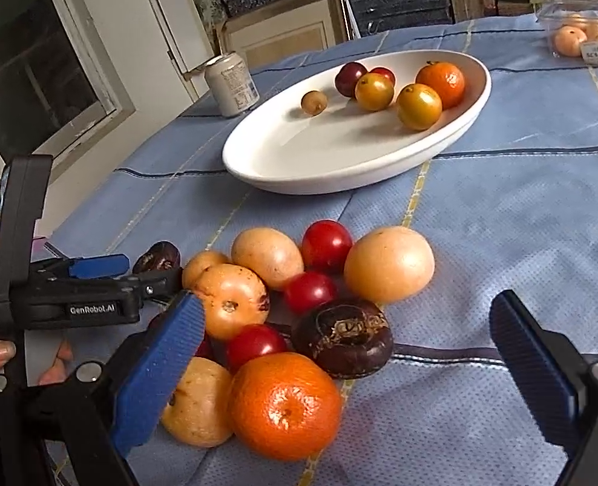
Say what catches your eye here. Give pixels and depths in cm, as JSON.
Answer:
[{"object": "dark fruit", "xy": [343, 338], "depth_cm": 16.3}]

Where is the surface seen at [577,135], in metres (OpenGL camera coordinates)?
(0.212, 0.076, -0.216)

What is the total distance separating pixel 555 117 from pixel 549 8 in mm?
201

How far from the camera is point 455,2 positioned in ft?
3.449

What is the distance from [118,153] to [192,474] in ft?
4.634

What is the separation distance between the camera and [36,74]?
3.578ft

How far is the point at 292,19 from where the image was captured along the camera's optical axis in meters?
1.287

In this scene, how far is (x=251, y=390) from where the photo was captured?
5.49 inches

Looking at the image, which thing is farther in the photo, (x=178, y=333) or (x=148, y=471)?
(x=148, y=471)

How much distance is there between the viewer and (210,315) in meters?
0.196

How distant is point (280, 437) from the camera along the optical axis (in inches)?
5.15

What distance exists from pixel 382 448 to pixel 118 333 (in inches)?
8.57

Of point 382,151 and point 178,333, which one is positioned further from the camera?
point 382,151

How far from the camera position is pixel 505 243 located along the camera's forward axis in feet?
0.612

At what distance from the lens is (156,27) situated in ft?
4.392

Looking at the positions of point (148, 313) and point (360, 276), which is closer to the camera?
point (360, 276)

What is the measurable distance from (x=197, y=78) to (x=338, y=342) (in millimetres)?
1681

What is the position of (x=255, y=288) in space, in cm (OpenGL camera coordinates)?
(-2.4, -2.5, -20.3)
